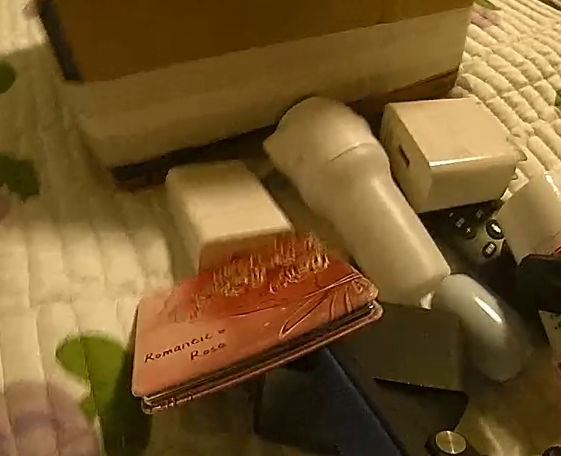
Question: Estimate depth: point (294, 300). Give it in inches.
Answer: 5.0 inches

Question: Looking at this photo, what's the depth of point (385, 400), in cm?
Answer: 9.0 centimeters

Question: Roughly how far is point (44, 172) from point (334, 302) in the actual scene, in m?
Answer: 0.164 meters

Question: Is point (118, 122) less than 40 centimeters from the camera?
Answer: Yes

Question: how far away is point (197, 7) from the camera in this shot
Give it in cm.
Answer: 15.2 centimeters

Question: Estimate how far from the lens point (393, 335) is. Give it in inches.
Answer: 5.5 inches

